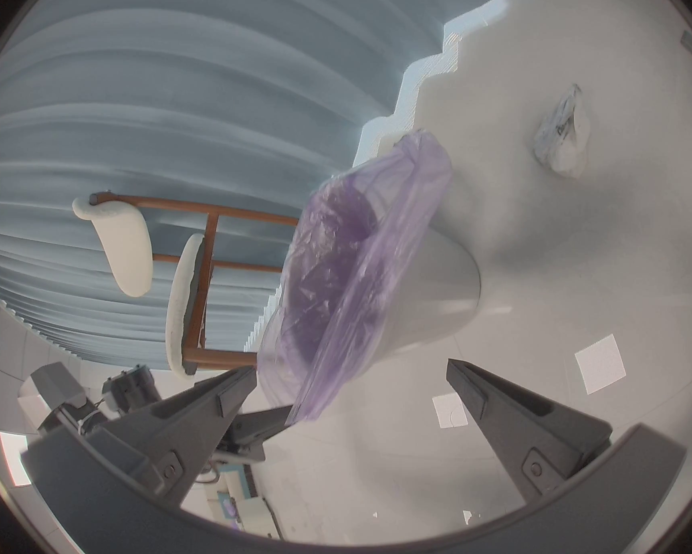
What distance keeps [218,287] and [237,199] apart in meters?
0.580

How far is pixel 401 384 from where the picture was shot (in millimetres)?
390

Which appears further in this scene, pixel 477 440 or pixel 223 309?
pixel 223 309

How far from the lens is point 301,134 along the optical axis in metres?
0.483

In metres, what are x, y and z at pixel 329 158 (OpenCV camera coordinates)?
(-0.048, -0.340, 0.552)

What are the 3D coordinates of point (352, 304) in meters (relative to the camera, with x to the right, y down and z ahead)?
(0.005, 0.020, 0.148)

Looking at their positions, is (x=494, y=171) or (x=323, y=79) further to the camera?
(x=323, y=79)

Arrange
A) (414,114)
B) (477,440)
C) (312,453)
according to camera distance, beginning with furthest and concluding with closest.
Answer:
(312,453)
(414,114)
(477,440)

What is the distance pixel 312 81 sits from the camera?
37.7 centimetres

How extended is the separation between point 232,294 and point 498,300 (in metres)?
1.170

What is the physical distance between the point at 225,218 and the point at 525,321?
81.0 centimetres

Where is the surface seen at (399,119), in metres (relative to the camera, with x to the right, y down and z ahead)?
(0.142, -0.421, 0.464)

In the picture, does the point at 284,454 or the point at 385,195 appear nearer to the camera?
the point at 385,195

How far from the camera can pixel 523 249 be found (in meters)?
0.245

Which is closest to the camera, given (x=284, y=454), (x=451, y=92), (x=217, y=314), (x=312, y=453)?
(x=451, y=92)

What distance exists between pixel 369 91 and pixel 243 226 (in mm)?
578

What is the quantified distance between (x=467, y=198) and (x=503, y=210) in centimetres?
7.4

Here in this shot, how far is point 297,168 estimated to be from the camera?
61.4 cm

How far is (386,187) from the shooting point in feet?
0.581

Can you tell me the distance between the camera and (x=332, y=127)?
20.09 inches

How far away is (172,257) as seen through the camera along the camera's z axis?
26.39 inches

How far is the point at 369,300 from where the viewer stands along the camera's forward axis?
14.8cm

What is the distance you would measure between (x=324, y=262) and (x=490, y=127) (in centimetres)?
37.9
